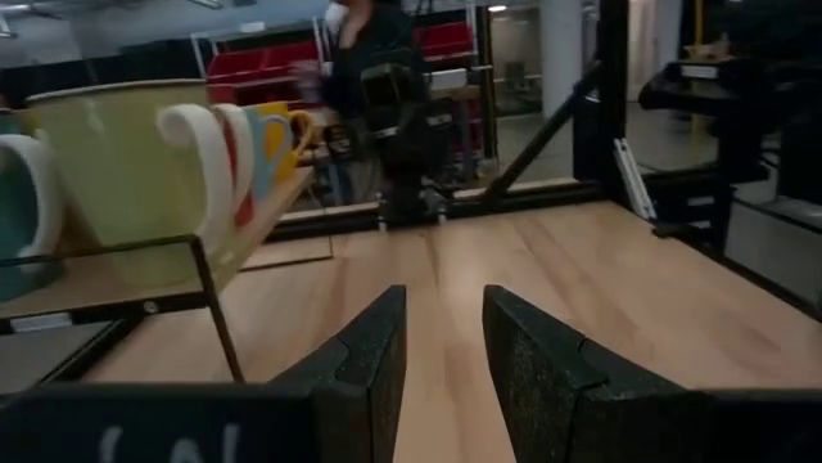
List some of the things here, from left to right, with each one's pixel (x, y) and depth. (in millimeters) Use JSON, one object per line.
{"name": "yellow mug", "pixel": [28, 124], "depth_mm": 294}
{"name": "light green mug", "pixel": [138, 161], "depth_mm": 237}
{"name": "red mug", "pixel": [238, 136], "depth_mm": 313}
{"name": "blue mug", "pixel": [265, 165], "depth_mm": 469}
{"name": "yellow mug", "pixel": [275, 135], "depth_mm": 486}

